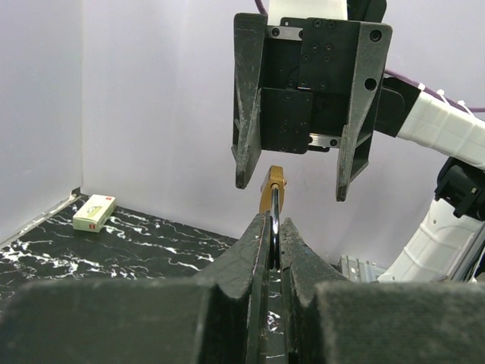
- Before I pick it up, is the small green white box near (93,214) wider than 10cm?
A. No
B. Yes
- A
